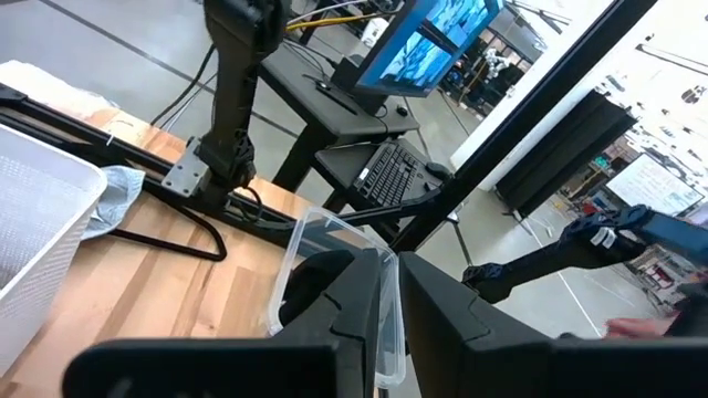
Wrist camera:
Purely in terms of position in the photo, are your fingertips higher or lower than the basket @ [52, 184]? Lower
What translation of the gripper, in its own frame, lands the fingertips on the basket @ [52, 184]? 11.0 inches left, 1.4 inches down, 8.0 inches forward
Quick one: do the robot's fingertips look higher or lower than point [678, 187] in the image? Lower
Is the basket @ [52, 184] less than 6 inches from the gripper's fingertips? No
